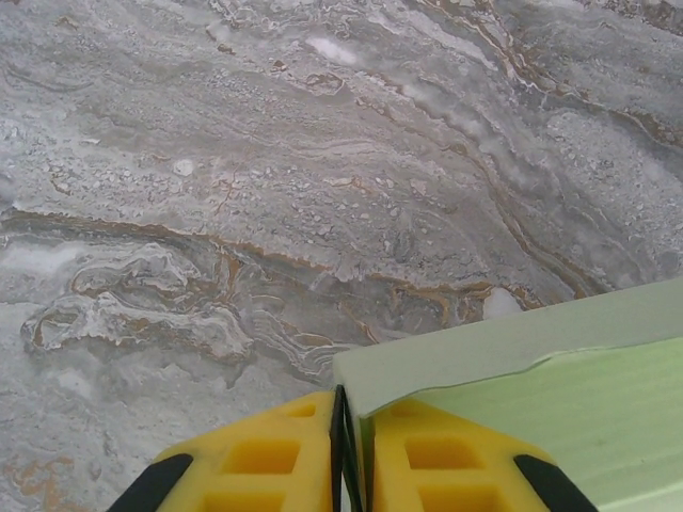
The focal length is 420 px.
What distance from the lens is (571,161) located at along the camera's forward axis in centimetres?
23.7

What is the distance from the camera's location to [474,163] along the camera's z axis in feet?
0.764

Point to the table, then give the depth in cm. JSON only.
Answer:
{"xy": [320, 160], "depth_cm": 22.8}

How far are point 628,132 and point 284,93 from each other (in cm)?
20.4

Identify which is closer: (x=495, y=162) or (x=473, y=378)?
(x=473, y=378)

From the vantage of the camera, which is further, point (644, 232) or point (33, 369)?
point (644, 232)

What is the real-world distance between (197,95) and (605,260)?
0.791 feet

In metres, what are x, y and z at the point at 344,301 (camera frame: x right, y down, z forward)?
(-0.001, 0.022, 0.203)

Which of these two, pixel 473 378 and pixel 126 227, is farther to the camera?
pixel 126 227

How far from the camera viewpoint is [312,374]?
0.191 meters

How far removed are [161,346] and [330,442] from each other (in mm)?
150

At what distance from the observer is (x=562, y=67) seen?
10.21 inches

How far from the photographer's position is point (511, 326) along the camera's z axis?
0.313 feet

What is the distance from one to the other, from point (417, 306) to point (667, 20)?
266mm

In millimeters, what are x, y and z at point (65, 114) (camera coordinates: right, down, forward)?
(-156, -79, 229)

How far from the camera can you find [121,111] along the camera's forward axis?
9.14 inches

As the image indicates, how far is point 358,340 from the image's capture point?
0.197m

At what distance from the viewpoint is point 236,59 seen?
0.248 m
